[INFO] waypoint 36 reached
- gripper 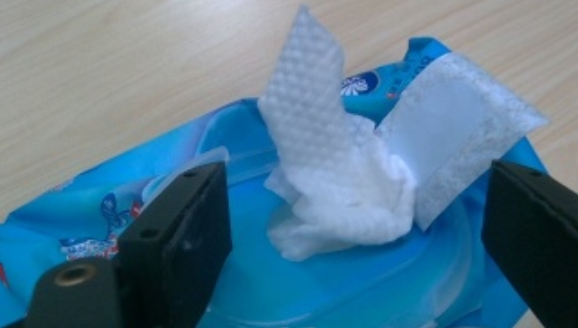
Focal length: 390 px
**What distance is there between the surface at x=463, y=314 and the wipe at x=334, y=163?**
around 0.056 metres

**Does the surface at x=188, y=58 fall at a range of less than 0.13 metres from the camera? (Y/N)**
N

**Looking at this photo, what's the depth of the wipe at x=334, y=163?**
around 0.114 metres

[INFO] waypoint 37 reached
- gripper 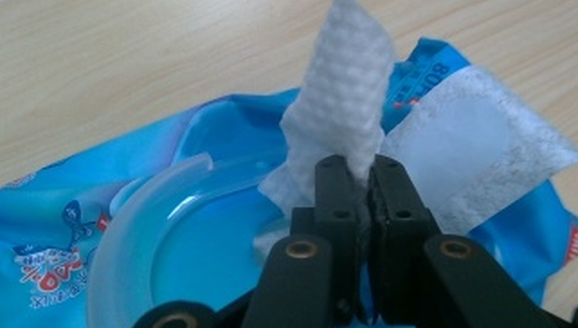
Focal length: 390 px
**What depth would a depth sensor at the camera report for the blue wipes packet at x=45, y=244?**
around 0.120 metres

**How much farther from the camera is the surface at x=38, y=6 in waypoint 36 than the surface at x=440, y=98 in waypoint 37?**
0.154 metres

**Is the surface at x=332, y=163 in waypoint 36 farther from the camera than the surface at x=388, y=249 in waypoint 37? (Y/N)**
Y

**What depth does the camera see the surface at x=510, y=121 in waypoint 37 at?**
around 0.086 metres

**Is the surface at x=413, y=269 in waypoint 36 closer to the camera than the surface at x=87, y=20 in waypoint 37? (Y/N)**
Y

